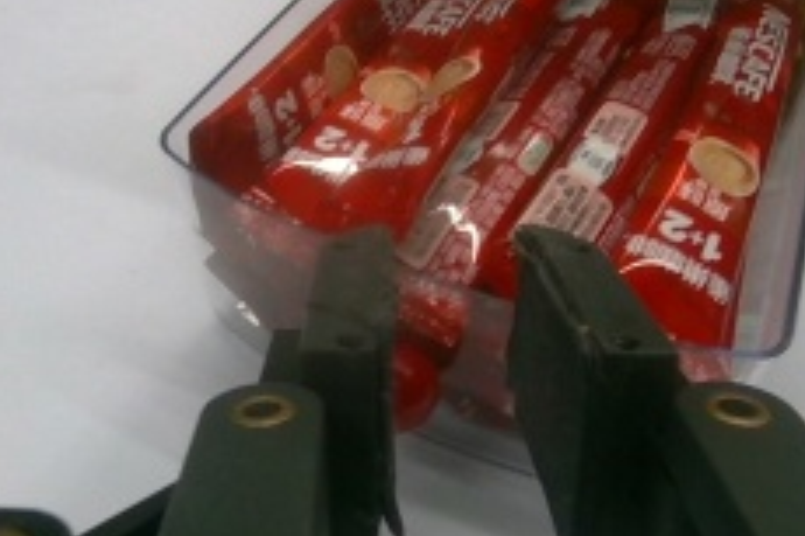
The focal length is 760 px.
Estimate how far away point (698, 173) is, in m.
0.155
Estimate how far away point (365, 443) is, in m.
0.074
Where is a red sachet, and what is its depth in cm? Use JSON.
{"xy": [243, 138], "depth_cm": 16.3}
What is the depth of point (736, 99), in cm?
17.1
